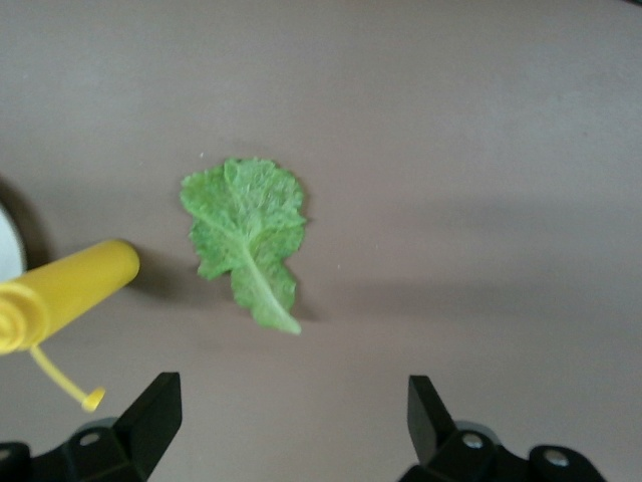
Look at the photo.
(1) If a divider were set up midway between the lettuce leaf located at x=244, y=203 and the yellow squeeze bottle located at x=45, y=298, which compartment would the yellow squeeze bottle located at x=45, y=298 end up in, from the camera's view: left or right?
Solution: Left.
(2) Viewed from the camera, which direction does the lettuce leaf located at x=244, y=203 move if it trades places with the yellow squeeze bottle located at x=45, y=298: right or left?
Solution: Left.
